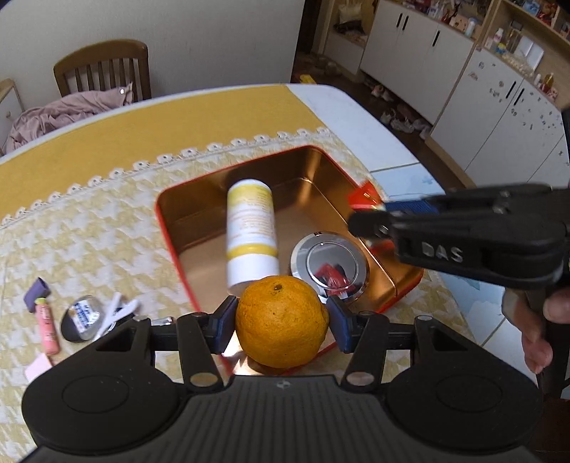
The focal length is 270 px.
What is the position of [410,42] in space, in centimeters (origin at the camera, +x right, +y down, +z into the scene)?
(100.9, -153.6, 149.1)

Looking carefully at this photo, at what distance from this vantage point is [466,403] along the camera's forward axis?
0.140 feet

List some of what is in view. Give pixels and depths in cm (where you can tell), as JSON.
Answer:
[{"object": "small clear dome", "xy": [80, 315]}, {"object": "tin", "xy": [167, 228]}, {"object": "purple cap", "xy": [37, 292]}, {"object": "shiny round metal fitting", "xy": [330, 264], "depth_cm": 23.6}, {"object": "checked cloth", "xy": [89, 221], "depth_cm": 25.8}, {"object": "pink tube", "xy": [46, 322]}]

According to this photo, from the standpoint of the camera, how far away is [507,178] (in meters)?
1.260

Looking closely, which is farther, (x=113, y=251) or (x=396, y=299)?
(x=113, y=251)

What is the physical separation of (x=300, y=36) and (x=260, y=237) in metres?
3.047

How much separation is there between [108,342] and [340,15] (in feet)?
10.337

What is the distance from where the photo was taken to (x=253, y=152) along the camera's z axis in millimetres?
351

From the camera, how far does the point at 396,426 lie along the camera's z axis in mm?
43

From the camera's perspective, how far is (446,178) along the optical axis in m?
1.610

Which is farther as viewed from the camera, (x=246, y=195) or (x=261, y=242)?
(x=246, y=195)

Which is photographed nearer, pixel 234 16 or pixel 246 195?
pixel 246 195

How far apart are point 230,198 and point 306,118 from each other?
10.05 inches

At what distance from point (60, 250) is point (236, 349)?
0.236m

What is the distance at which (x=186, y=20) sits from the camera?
730 mm

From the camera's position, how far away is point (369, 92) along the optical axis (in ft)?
7.150

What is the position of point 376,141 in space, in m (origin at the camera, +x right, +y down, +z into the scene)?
(0.162, -0.165, 0.419)

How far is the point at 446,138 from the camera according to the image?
5.344 ft
